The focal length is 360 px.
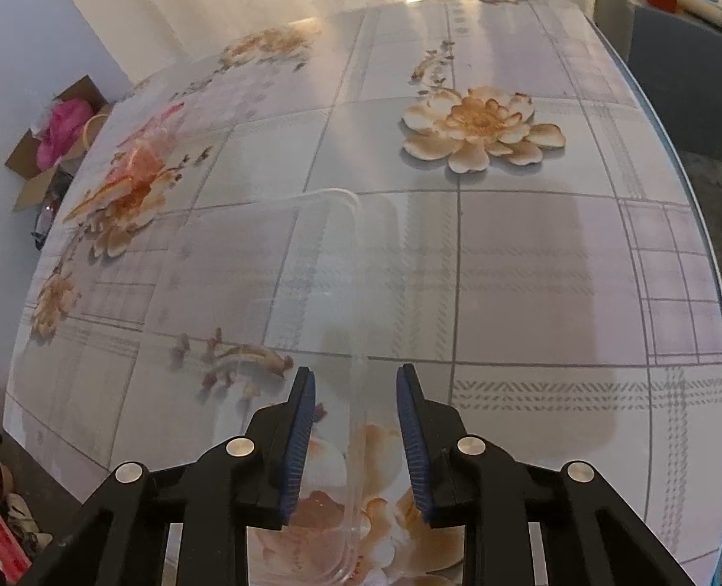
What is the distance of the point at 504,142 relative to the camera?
0.19 meters

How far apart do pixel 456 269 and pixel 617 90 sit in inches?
8.18

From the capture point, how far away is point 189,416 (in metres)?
0.17

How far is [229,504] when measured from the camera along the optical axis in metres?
0.06

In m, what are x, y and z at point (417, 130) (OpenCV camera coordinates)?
(0.037, -0.103, 0.214)

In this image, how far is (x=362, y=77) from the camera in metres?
0.26

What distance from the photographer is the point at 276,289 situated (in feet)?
0.62

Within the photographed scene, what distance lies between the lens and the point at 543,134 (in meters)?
0.19

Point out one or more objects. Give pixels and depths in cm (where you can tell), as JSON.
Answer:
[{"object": "table", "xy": [553, 280], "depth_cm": 15.0}, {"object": "clear plastic container", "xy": [287, 351]}]

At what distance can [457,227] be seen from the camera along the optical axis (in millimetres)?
175

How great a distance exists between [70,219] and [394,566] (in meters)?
0.44

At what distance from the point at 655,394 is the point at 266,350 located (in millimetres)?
184

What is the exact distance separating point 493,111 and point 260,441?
229mm

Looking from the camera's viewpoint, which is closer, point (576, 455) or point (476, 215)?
point (576, 455)

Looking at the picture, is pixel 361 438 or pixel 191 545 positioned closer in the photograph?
pixel 191 545

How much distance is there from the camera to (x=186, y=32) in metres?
0.86

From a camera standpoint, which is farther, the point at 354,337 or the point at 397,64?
the point at 397,64

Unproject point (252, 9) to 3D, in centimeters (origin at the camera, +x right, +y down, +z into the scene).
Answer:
(-31.5, -83.3, 78.8)
